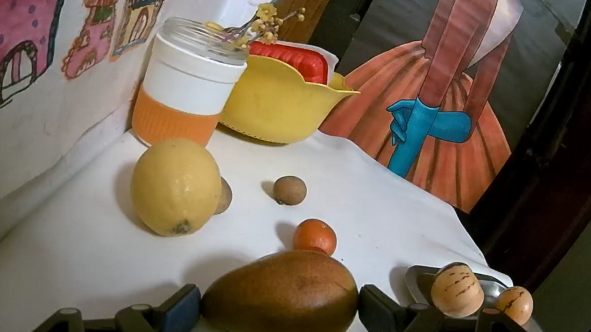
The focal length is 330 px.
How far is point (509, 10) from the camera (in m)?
0.596
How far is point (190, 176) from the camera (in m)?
0.177
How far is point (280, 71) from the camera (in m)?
0.298
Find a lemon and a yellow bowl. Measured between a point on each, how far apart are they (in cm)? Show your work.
Lemon: pixel (175, 180), depth: about 17.3 cm
Yellow bowl: pixel (272, 105), depth: about 33.2 cm
Difference across the image: about 10.5 cm
Depth difference = 33.2 - 17.3 = 15.9 cm
Total distance = sqrt(difference across the image^2 + depth difference^2) = sqrt(10.5^2 + 15.9^2) = 19.1 cm
